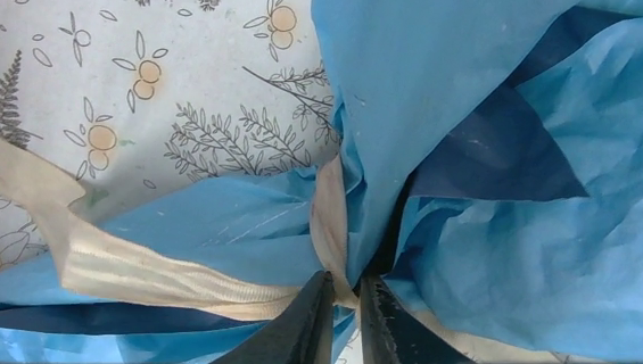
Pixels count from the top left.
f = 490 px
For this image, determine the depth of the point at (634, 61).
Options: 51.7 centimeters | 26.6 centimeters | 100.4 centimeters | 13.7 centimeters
13.7 centimeters

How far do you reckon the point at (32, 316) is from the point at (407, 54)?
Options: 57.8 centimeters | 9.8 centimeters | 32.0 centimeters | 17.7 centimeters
17.7 centimeters

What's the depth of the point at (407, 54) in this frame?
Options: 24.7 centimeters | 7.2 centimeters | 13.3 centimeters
13.3 centimeters

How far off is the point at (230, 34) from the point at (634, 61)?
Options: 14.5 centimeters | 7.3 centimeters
14.5 centimeters

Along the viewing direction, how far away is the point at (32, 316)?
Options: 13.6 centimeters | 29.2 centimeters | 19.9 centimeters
19.9 centimeters

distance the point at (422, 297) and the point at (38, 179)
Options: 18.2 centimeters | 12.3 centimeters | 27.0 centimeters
18.2 centimeters

